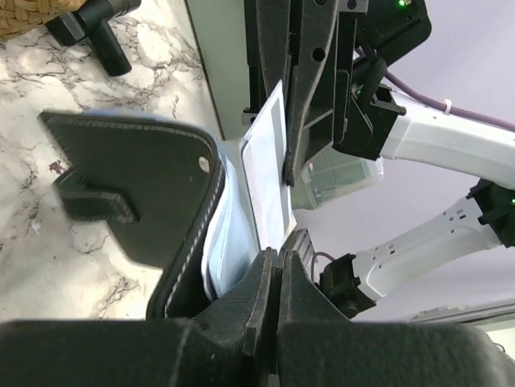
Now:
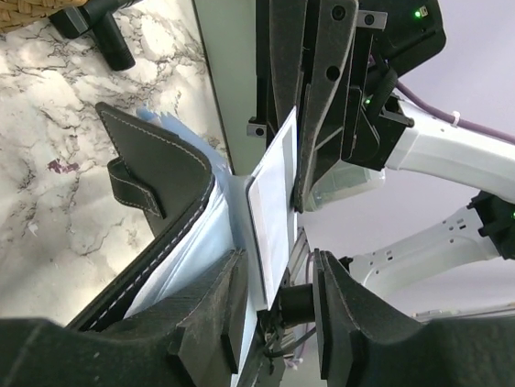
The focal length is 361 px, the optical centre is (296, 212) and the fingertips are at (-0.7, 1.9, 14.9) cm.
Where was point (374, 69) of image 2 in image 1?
[364, 61]
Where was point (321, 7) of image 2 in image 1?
out of view
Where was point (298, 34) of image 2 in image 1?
[284, 20]
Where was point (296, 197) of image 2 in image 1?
[287, 170]
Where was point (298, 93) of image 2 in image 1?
[286, 74]
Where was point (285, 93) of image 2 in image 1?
[274, 76]
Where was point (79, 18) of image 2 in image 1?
[75, 25]
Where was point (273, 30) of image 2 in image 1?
[260, 18]
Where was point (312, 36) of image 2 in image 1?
[298, 21]
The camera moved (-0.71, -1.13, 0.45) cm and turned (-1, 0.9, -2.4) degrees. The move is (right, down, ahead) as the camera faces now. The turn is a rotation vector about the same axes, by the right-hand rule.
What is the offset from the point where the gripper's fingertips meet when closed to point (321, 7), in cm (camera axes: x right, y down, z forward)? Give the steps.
Same point in image 1: out of view, so can't triangulate
Estimated depth ≈ 19.6 cm
Right of the camera ≈ 1.4 cm
Down from the camera ≈ -11.3 cm
Offset = (right, down, depth) - fingertips = (1.4, -11.3, 19.6) - (-0.7, 1.9, 14.9) = (2.1, -13.2, 4.7) cm
Between the fingers? no
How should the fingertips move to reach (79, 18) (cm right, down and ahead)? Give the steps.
Same point in image 1: (75, 25)
Lens distortion: too large to triangulate
Estimated depth ≈ 25.8 cm
Right of the camera ≈ -15.8 cm
Down from the camera ≈ -14.1 cm
Offset = (right, down, depth) - fingertips = (-15.8, -14.1, 25.8) - (-0.7, 1.9, 14.9) = (-15.1, -16.0, 10.9) cm
Between the fingers? no
